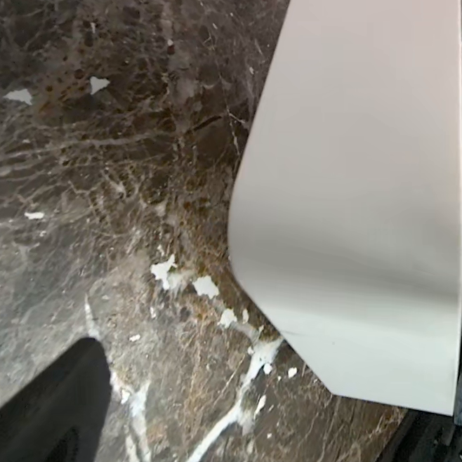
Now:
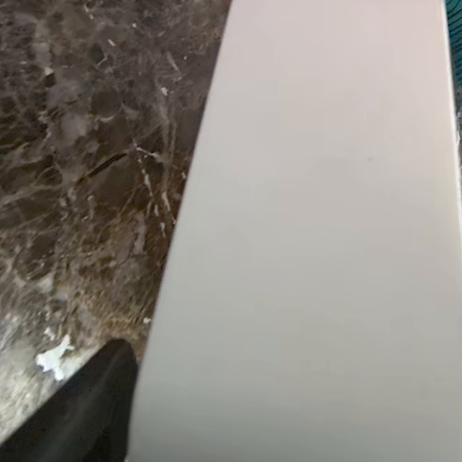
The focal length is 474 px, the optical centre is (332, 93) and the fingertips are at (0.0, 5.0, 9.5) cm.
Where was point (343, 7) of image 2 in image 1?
out of view
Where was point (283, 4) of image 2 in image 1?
out of view
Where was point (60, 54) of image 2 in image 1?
[178, 30]
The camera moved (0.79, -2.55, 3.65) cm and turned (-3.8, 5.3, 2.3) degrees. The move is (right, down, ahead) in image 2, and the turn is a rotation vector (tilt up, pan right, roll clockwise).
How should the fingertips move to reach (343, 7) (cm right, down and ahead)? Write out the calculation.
Same point in image 1: out of view, so can't triangulate
Depth by eye: about 11.6 cm
Right of the camera = (x - centre x) * depth / focal length = (343 - 332) * 11.6 / 474 = 0.3 cm
Down from the camera = (y - centre y) * depth / focal length = (7 - 93) * 11.6 / 474 = -2.1 cm
Offset = (right, down, depth) - fingertips = (0.3, -2.1, 11.6) - (0.0, 5.0, 9.5) = (0.3, -7.1, 2.1) cm
Would closing now pinch that exact spot? no
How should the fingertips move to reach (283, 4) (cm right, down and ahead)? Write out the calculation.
Same point in image 1: out of view, so can't triangulate
Depth by eye: about 11.7 cm
Right of the camera = (x - centre x) * depth / focal length = (283 - 332) * 11.7 / 474 = -1.2 cm
Down from the camera = (y - centre y) * depth / focal length = (4 - 93) * 11.7 / 474 = -2.2 cm
Offset = (right, down, depth) - fingertips = (-1.2, -2.2, 11.7) - (0.0, 5.0, 9.5) = (-1.2, -7.2, 2.2) cm
Would closing now pinch that exact spot? no
